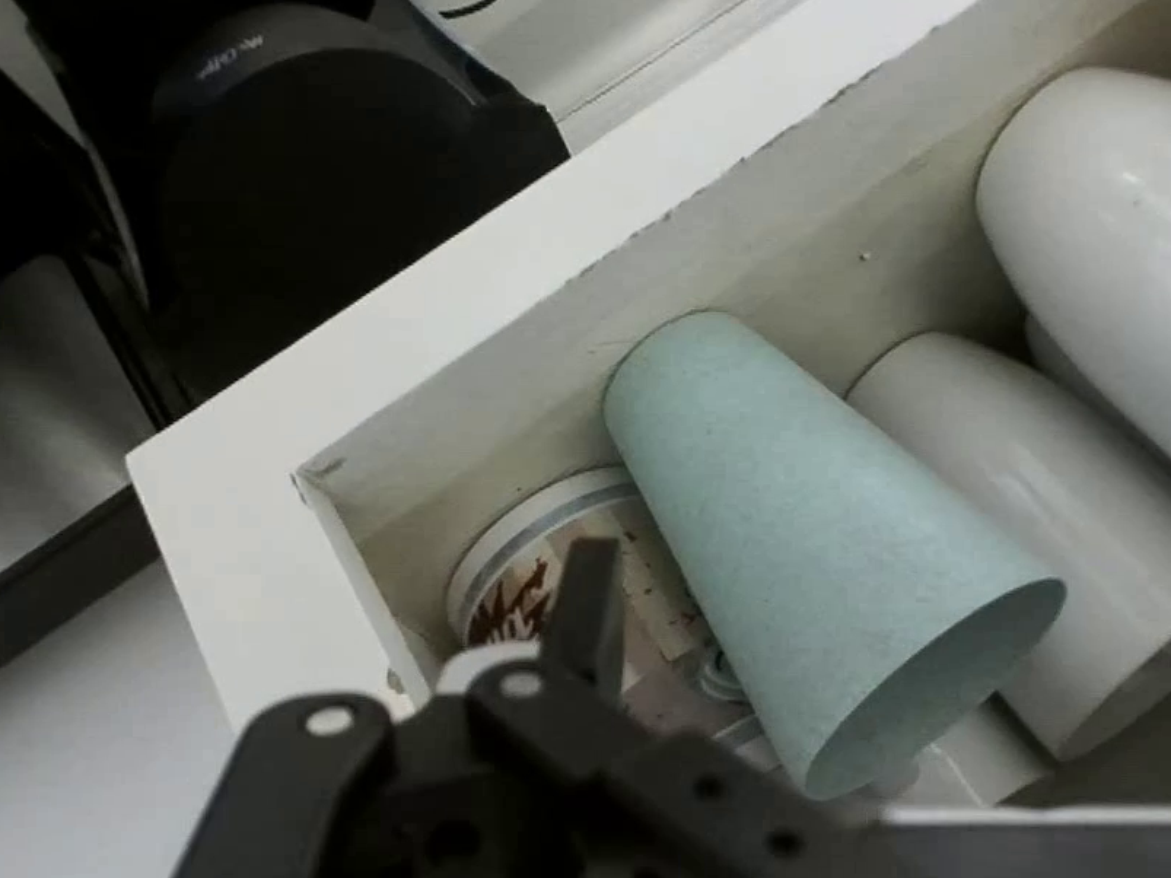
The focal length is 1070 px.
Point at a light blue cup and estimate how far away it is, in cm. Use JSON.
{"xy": [882, 604], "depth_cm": 25.9}
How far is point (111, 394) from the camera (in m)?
0.575
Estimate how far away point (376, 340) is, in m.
0.289
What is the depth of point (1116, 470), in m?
0.362
